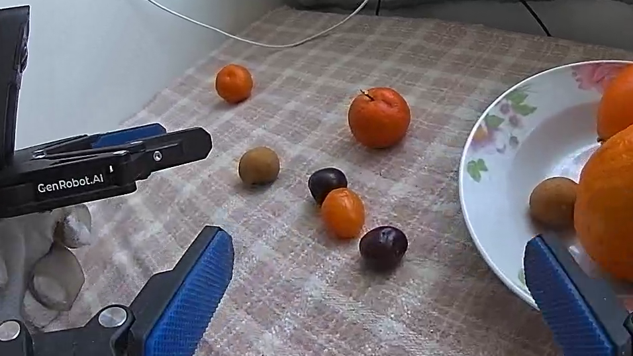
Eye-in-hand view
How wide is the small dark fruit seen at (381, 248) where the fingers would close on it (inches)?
0.9
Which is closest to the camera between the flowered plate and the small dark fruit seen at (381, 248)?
small dark fruit
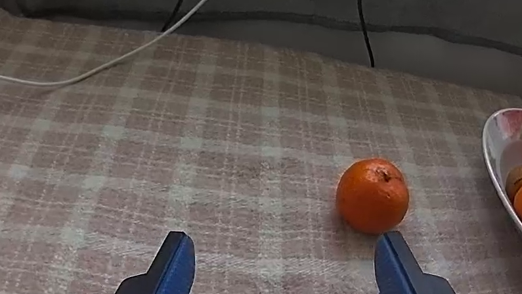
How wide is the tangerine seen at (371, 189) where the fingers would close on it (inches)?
1.5
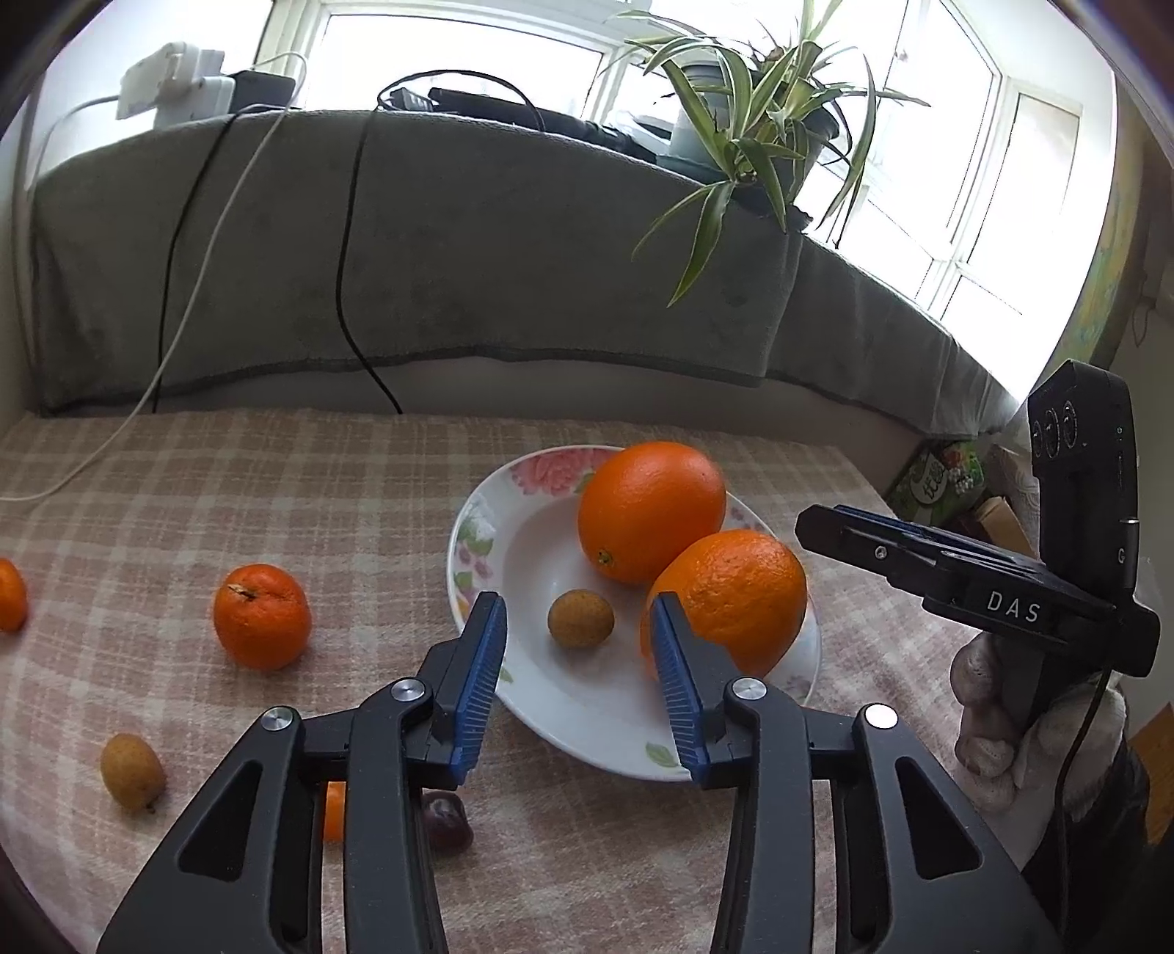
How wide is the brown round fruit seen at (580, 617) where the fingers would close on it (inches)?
1.1
